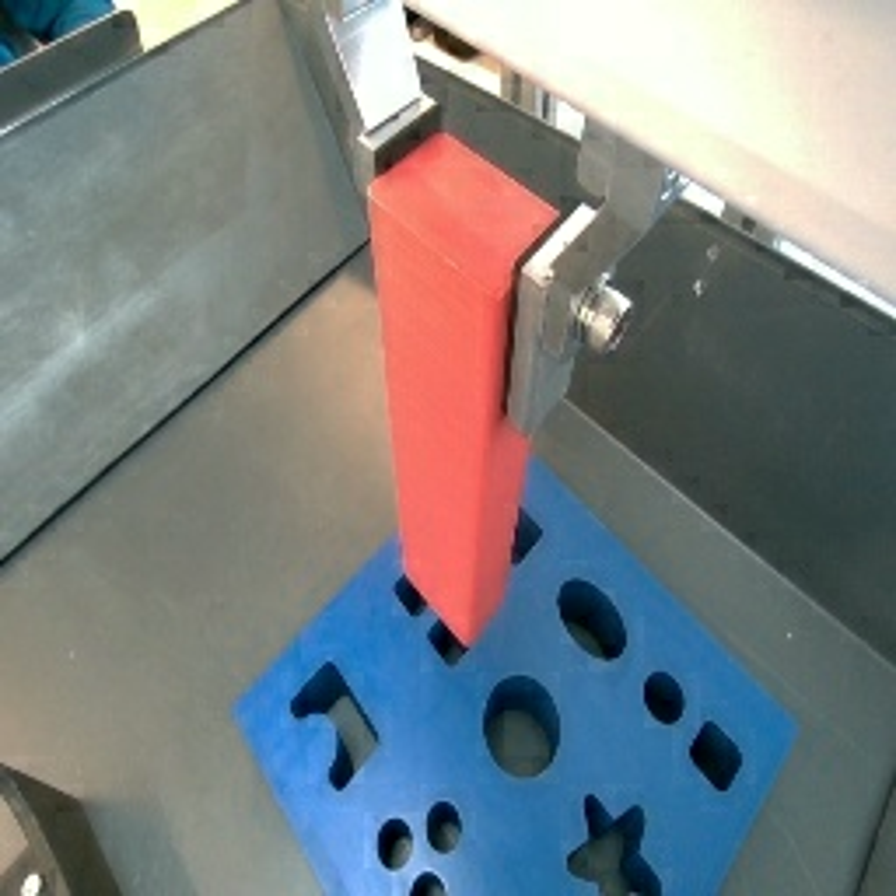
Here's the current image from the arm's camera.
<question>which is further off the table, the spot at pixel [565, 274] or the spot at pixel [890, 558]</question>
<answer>the spot at pixel [565, 274]</answer>
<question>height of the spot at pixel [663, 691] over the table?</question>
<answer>about 1.3 inches</answer>
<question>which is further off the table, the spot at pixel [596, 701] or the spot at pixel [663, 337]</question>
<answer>the spot at pixel [663, 337]</answer>
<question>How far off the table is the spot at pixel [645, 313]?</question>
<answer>about 3.3 inches</answer>
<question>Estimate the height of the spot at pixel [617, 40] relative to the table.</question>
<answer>about 13.1 inches</answer>
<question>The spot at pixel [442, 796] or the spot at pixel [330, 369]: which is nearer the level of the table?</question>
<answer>the spot at pixel [330, 369]</answer>
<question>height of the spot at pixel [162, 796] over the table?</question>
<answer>about 0.0 inches</answer>
